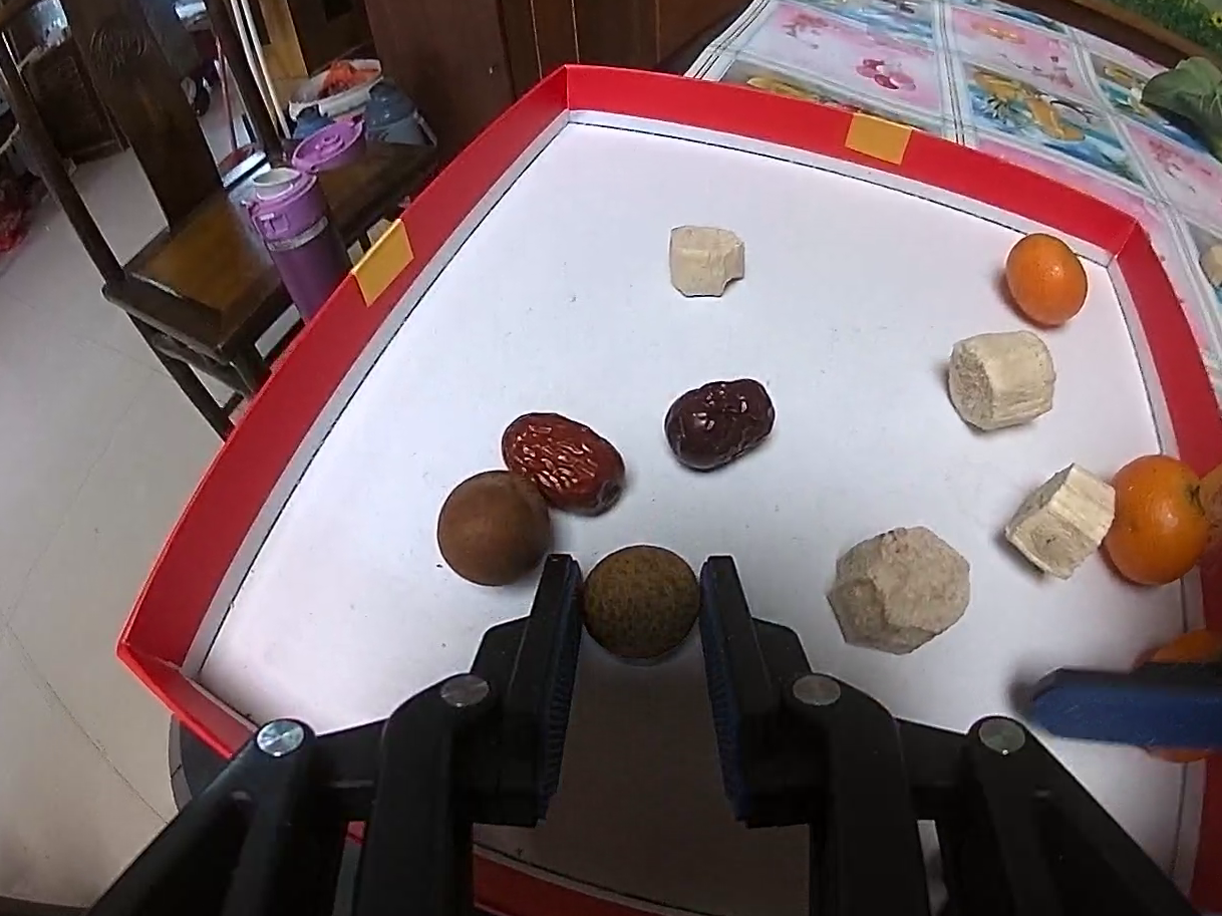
(1) Which side of the round brown fruit near (493, 533), right or left, should a spoon go if it must sit between the round brown fruit near (493, 533) and the orange fruit near (1044, 275) in the picture? Return JSON.
Solution: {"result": "right"}
(2) Suppose each object is pasted where the other one was. Is the round brown fruit near (493, 533) now to the left or right of the orange fruit near (1044, 275)? Return JSON.
Solution: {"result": "right"}
